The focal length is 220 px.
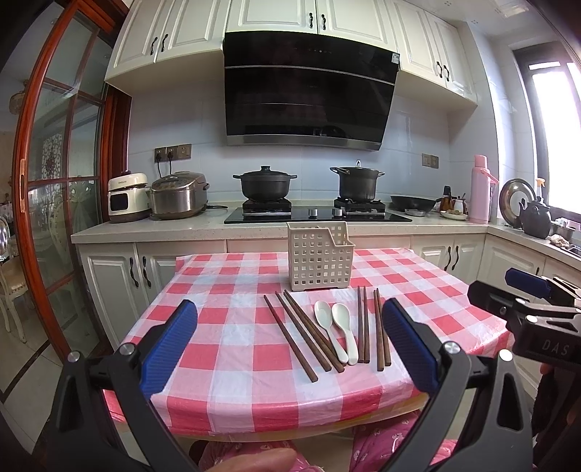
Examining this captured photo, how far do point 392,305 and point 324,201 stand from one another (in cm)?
128.0

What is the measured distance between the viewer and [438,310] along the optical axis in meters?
0.385

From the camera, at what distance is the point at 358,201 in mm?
1024

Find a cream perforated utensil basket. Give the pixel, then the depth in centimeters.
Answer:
(320, 260), 49.3 centimeters

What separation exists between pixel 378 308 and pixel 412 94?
1524mm

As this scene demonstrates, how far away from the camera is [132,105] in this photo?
3.424 feet

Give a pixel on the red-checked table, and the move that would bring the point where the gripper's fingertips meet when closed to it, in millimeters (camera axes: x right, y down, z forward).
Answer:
(232, 349), offset (-89, 138, 183)

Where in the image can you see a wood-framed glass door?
(55,182)

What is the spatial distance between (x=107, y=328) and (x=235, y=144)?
123.5 cm

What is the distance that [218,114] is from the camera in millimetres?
1158

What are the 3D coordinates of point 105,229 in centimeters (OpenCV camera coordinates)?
(-84.2, -4.4, 77.1)

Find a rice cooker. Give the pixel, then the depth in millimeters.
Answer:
(178,194), 897 millimeters

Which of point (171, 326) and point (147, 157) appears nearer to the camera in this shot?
point (171, 326)

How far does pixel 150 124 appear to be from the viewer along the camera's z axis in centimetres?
110.8

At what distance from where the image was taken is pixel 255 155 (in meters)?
1.253

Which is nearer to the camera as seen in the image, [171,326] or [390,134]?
[171,326]

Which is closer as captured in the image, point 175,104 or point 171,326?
point 171,326

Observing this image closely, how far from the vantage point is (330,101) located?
101.0 centimetres

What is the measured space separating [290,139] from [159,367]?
4.100ft

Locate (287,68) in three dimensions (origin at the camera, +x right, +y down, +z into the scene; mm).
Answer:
(-11, -831, 865)

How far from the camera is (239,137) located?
1.116 meters
